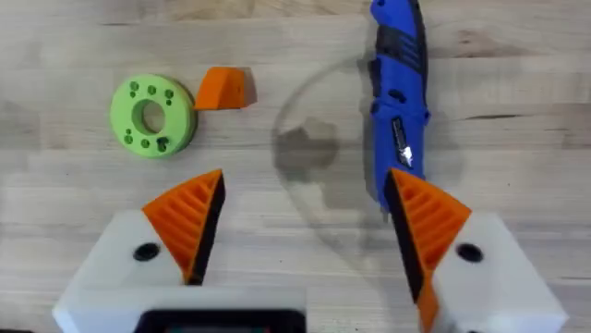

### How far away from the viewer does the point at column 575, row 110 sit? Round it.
Maybe 33 centimeters.

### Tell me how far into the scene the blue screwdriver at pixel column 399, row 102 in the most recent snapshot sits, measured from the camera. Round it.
It's about 31 centimeters away.

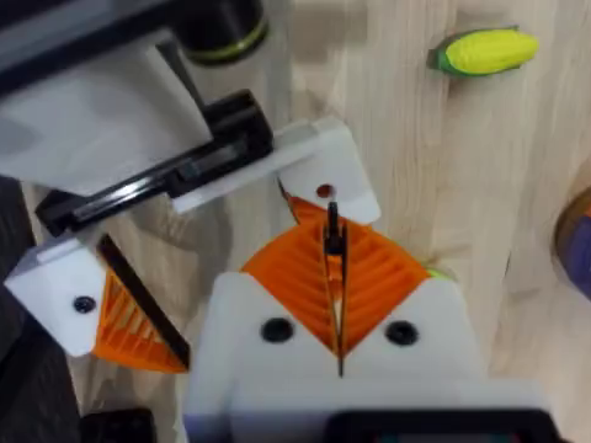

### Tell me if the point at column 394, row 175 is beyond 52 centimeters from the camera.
No.

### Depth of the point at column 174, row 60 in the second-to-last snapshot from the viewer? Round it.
The camera is 36 centimeters from the point at column 174, row 60 in the second-to-last snapshot.

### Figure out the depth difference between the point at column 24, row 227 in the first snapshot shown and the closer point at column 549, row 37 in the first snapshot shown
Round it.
Close to 10 centimeters.

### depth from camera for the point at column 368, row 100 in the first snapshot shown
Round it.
About 35 centimeters from the camera.

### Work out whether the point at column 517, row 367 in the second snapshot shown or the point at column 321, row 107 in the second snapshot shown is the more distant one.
That would be the point at column 517, row 367 in the second snapshot shown.

